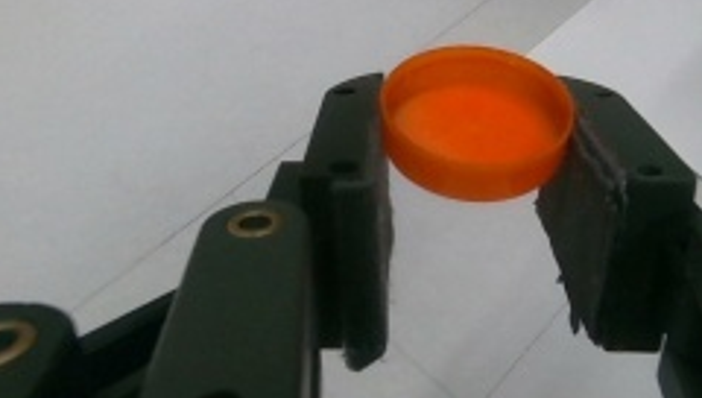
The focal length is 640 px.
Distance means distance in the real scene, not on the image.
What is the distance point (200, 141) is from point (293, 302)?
146mm

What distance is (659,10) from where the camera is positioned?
0.225 m

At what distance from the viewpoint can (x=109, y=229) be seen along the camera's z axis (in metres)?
0.185

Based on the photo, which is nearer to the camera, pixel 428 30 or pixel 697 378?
pixel 697 378

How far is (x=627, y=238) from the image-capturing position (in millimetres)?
77

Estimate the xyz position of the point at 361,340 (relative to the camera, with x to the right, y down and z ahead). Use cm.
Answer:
(0.2, 1.9, 8.5)

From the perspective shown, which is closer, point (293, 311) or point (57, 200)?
point (293, 311)

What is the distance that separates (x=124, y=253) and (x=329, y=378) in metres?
0.067

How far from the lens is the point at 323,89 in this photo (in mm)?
211

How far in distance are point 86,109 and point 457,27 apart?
0.416 ft

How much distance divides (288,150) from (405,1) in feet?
0.260

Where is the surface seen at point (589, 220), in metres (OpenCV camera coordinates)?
(0.033, 0.003, 0.084)

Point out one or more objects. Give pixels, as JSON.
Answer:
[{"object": "orange cap", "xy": [478, 118]}]

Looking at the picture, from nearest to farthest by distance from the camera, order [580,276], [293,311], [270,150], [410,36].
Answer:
[293,311] → [580,276] → [270,150] → [410,36]

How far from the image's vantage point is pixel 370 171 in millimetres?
80

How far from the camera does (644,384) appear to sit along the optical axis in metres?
0.151

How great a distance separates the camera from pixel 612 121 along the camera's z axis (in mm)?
88

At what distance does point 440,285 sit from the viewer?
170 millimetres
